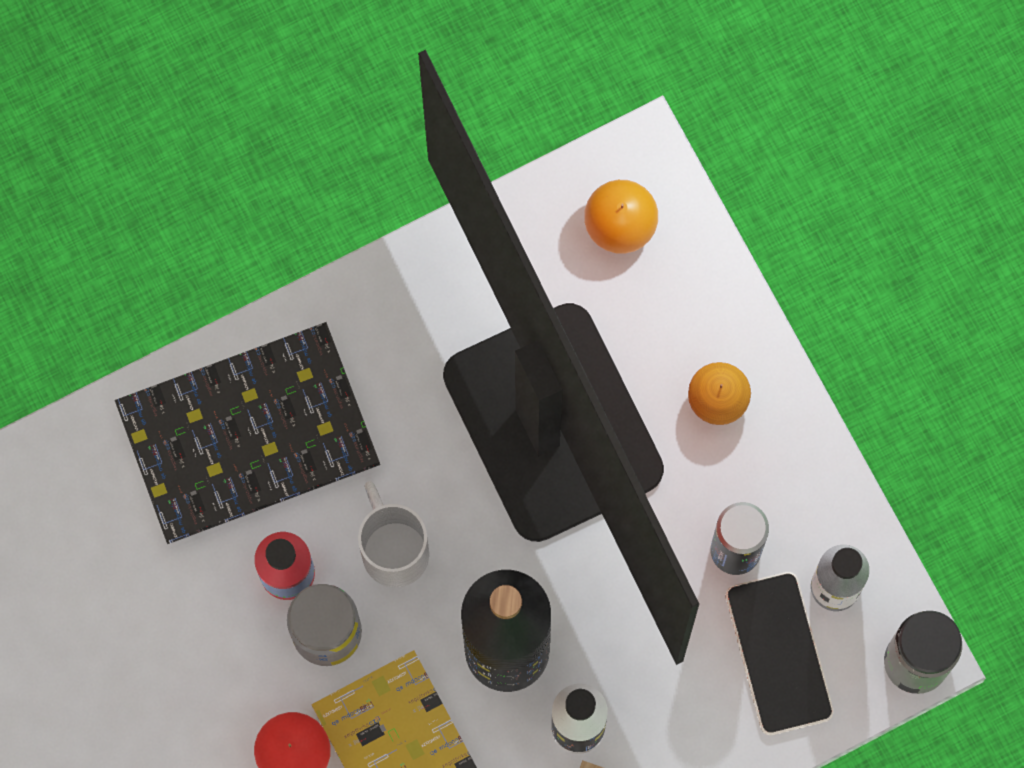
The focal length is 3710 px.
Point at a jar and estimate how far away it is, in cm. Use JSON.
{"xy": [923, 652], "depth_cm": 369.1}
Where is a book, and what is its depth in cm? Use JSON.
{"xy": [247, 432], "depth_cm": 387.5}
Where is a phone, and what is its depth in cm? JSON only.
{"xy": [779, 653], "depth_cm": 382.6}
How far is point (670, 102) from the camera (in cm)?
462.1
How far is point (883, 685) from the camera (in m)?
3.827
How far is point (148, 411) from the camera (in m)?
3.880
